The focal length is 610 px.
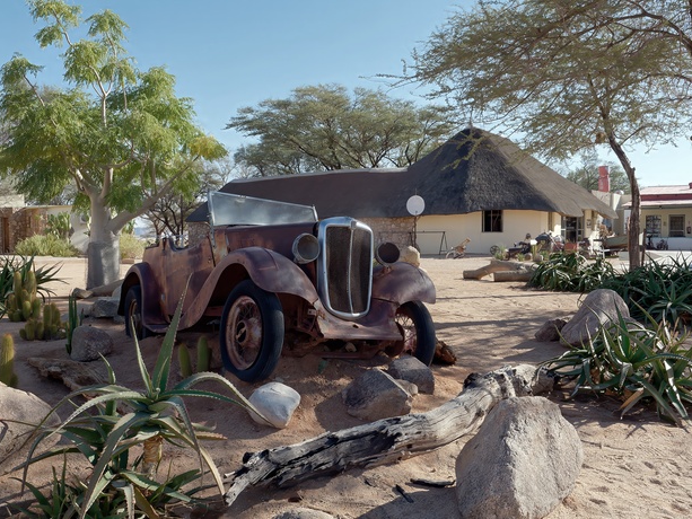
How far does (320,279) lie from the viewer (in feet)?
15.8

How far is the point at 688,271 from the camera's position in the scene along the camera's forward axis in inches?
348

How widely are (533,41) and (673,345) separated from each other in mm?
6148

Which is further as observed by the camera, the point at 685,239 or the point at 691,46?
the point at 685,239

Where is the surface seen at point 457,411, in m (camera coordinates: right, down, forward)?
(0.70, 0.95, 3.82)

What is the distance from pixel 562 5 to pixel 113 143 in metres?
9.30

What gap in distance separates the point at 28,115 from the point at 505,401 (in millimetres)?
12671

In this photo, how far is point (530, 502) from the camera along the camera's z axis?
280 centimetres

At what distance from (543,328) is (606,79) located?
4350 mm

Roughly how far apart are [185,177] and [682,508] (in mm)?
13430

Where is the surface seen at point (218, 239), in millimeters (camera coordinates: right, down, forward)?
(-1144, -177, 5496)

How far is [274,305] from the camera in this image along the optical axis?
4.43 meters

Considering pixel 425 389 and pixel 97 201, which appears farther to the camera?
pixel 97 201

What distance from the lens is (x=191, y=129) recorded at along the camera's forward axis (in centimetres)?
1463

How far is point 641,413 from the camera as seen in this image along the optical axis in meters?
4.48

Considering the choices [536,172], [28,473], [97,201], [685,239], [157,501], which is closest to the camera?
[157,501]

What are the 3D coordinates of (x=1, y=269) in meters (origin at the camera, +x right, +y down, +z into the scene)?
(-5.77, 0.16, 10.30)

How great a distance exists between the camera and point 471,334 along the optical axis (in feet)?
25.7

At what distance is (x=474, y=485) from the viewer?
9.45ft

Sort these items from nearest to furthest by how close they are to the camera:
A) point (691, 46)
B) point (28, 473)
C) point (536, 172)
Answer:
point (28, 473) → point (691, 46) → point (536, 172)

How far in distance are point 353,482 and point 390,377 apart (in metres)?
1.18

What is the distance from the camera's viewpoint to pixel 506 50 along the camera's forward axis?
31.4ft

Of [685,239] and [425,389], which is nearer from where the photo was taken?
[425,389]
